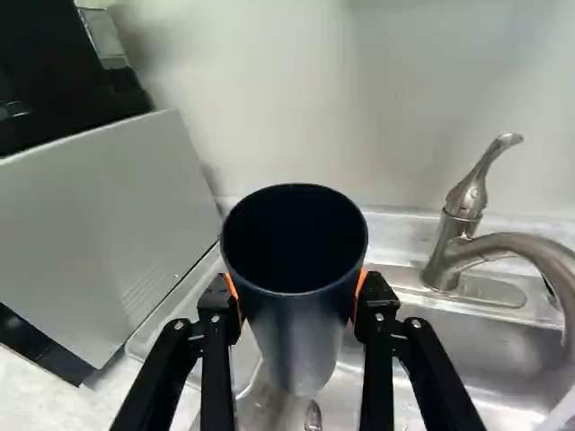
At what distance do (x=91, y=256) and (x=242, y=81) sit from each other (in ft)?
1.24

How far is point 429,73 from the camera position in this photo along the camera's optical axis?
31.2 centimetres

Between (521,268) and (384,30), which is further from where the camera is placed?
(521,268)

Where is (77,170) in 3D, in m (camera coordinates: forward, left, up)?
(0.268, 0.278, 0.070)

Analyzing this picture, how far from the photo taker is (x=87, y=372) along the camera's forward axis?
11.71 inches

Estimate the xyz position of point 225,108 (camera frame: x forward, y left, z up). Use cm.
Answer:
(44.3, 14.8, 24.1)

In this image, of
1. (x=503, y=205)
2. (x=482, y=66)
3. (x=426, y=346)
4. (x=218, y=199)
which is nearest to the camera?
(x=426, y=346)

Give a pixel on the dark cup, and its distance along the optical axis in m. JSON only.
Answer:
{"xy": [296, 332], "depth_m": 0.102}

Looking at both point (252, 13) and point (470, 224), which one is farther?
point (252, 13)

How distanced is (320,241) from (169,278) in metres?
0.38

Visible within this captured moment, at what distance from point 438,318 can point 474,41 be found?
0.42 m

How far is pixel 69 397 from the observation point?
1.149ft

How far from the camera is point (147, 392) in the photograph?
0.09 metres

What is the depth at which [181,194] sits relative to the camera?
41.3cm

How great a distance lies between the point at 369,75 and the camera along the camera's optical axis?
13.28 inches

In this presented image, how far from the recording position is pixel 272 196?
13.0 cm

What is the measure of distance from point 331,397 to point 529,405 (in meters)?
0.36

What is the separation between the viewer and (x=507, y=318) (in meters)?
0.33
